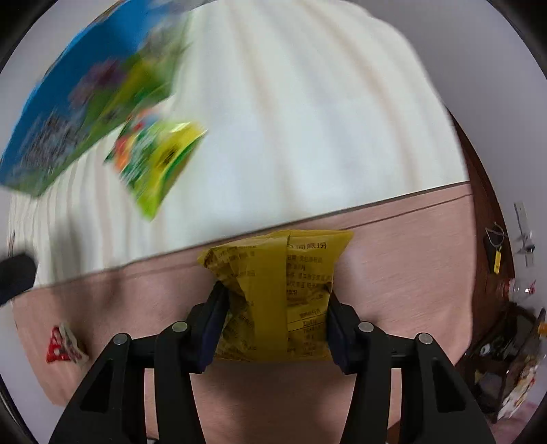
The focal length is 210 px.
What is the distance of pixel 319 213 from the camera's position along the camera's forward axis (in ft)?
0.42

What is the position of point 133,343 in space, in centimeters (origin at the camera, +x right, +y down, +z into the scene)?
(-5.4, 4.4, 6.0)

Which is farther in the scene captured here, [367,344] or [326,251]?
[326,251]

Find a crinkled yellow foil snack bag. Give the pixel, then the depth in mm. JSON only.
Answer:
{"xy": [279, 293], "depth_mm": 84}

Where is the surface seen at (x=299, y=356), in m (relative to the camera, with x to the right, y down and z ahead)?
(0.013, 0.060, 0.087)

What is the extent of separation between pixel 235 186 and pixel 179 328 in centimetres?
9.7

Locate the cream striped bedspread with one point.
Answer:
(307,113)

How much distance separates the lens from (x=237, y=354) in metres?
0.09

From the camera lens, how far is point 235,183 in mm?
137

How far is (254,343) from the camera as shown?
8.6cm

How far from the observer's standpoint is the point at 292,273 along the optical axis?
3.32 inches

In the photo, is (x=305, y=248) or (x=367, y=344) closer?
(x=367, y=344)

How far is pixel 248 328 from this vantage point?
8.8 cm

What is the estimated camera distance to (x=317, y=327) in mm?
85

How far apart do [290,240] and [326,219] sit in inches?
2.04

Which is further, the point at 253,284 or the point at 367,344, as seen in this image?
the point at 253,284

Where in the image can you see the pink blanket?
(403, 246)

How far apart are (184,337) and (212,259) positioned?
4.0 cm

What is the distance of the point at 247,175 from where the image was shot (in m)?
0.14
